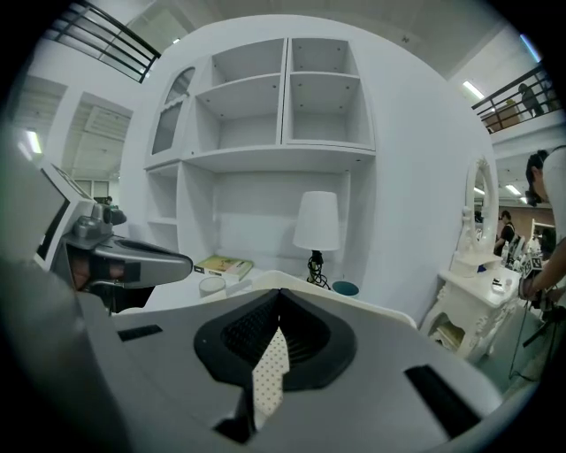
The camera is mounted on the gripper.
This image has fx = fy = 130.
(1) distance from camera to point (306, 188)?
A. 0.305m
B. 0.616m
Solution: B.
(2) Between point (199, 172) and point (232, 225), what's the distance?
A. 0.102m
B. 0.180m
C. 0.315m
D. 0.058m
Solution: C.
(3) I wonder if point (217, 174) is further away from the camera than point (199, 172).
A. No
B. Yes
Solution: B.
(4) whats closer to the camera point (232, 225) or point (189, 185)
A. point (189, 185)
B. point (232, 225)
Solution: A.
